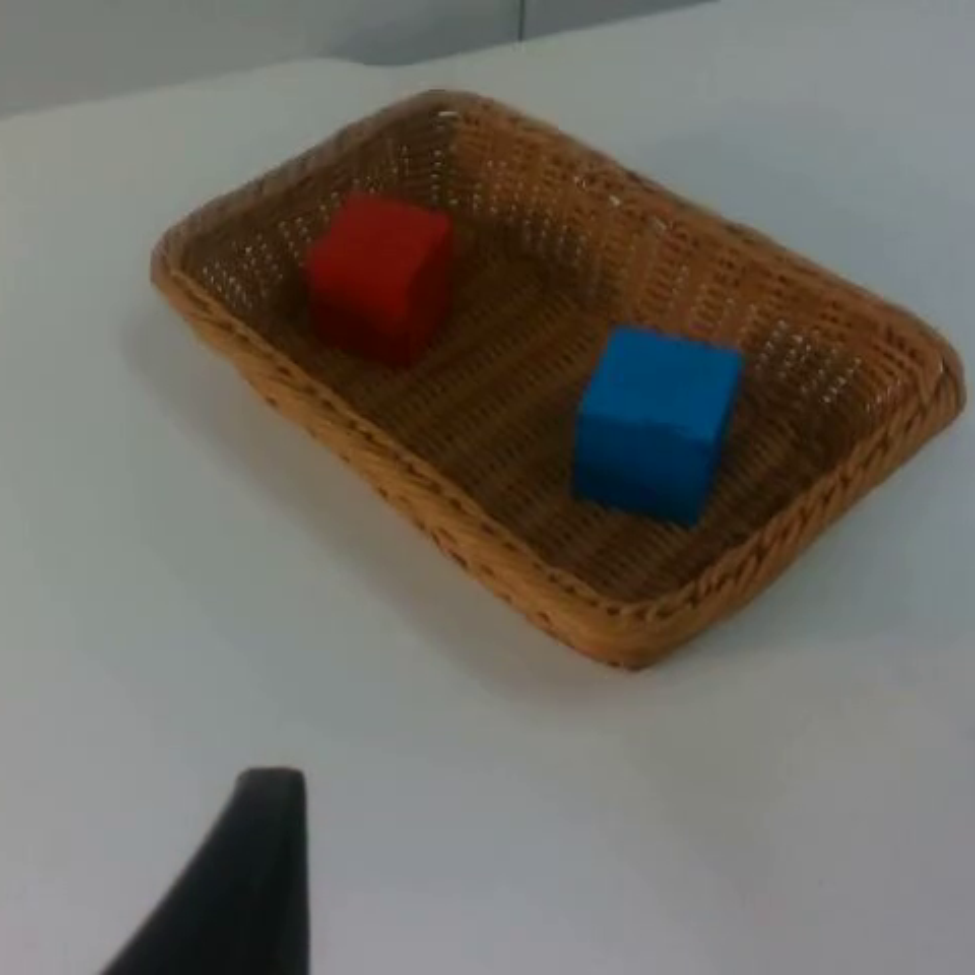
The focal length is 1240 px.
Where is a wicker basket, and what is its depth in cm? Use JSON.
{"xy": [571, 244], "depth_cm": 57.3}
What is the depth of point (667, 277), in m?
0.541
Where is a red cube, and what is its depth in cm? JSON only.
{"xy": [382, 258], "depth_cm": 52.8}
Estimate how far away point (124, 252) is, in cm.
64.0
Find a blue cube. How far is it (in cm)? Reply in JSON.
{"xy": [659, 397], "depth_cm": 46.2}
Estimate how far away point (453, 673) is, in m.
0.465
